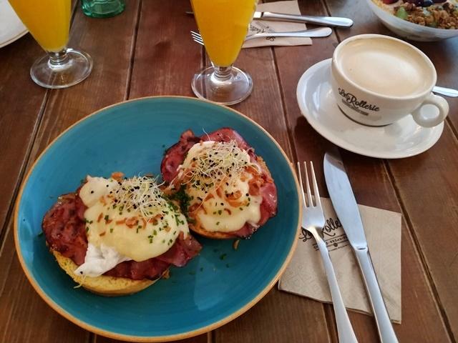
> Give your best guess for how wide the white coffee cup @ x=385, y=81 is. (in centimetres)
Close to 9 cm.
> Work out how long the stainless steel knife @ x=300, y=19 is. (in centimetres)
Looks like 21 cm.
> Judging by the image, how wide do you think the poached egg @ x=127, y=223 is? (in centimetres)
About 7 cm, judging by the image.
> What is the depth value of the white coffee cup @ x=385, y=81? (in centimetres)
Around 60 cm.
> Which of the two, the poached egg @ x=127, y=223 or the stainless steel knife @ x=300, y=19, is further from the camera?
I'd go with the stainless steel knife.
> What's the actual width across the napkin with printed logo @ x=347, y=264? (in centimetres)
Something like 11 cm.
